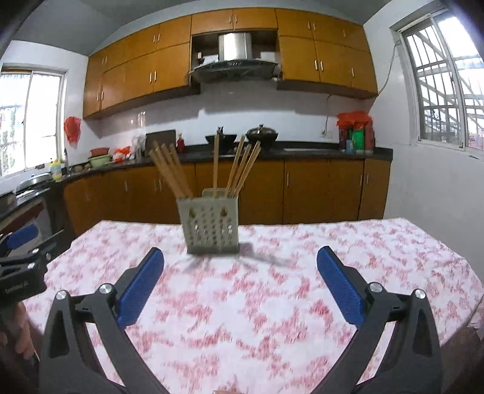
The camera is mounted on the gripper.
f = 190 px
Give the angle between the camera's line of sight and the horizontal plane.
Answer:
17°
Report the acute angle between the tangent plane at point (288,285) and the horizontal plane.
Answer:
0°
